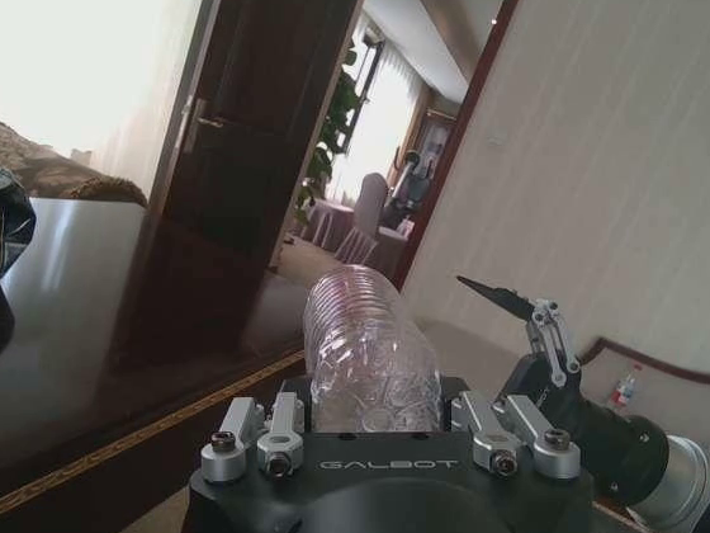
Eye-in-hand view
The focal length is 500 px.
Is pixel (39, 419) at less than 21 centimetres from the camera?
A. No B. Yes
A

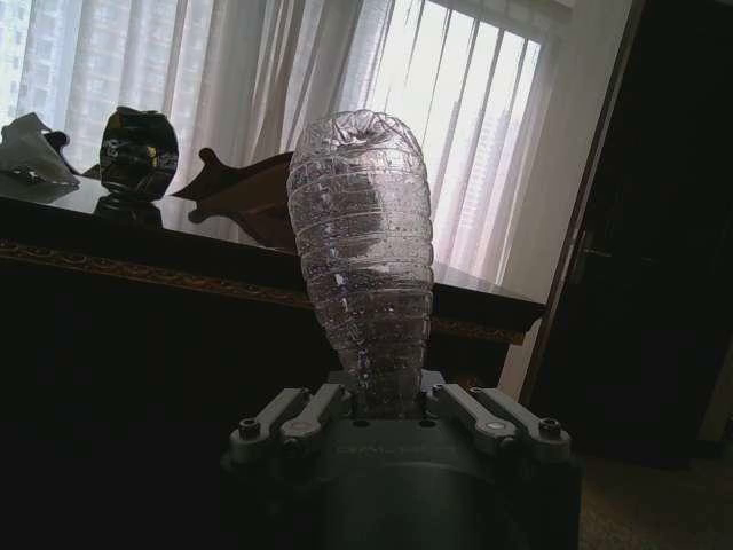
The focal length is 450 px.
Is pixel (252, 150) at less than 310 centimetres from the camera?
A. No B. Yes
B

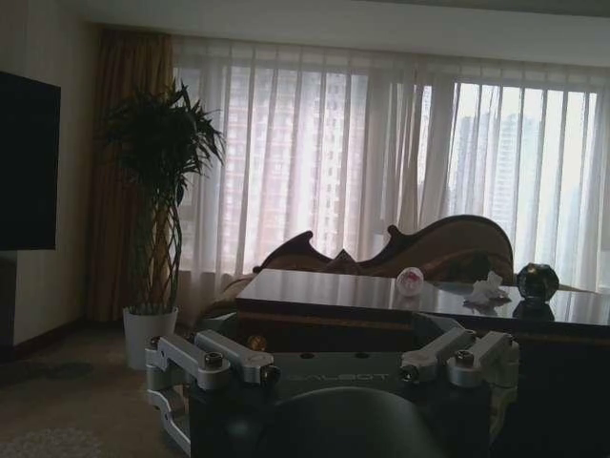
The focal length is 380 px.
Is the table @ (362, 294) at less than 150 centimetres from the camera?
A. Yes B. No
A

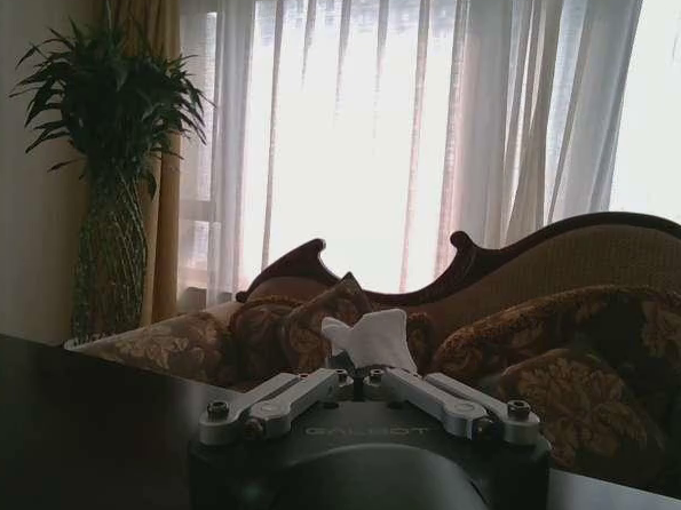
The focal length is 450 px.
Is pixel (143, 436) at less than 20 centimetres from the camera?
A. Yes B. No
B

